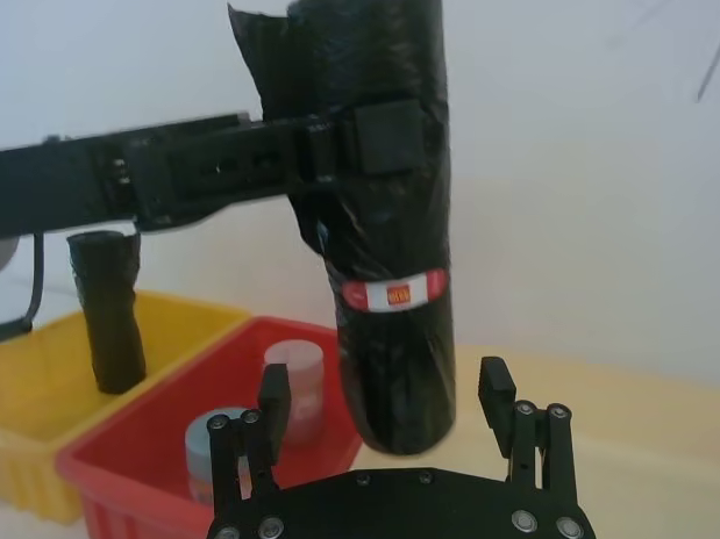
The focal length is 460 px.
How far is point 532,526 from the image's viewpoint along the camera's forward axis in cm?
10.2

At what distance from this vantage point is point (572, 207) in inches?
15.33

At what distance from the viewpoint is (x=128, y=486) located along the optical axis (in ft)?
0.876

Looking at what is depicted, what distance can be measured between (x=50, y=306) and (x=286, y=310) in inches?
14.22

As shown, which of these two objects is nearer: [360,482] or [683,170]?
[360,482]

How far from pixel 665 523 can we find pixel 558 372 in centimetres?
13.1

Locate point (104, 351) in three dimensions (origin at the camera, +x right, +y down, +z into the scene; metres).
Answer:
(-0.245, 0.079, 0.435)

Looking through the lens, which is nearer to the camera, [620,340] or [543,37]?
[543,37]

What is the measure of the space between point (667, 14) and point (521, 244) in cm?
19.7

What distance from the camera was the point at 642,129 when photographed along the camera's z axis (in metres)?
0.351

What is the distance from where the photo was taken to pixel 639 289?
39.2 centimetres

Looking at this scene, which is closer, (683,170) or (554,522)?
(554,522)

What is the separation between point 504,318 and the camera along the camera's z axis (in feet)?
1.467

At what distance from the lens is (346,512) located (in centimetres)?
10.7

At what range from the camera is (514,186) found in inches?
15.79

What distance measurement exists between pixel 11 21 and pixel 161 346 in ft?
1.417

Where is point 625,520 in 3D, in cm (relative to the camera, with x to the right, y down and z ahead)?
(17.9, 17.0, 30.6)
